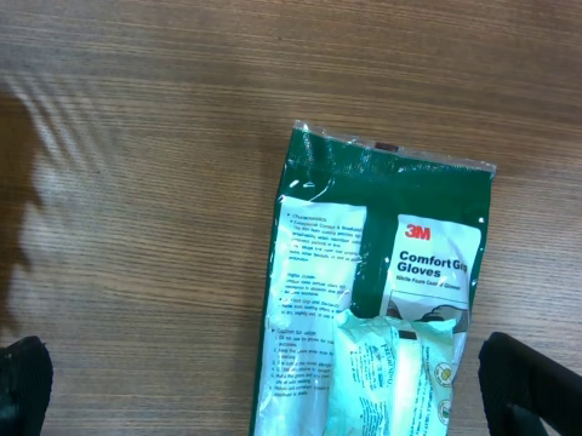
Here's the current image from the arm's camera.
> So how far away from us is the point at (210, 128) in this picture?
24.3 centimeters
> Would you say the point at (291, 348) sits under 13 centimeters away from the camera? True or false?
False
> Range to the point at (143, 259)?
23.3 centimeters
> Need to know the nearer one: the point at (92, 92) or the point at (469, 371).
The point at (469, 371)
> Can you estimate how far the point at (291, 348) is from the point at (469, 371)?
15.3 centimeters
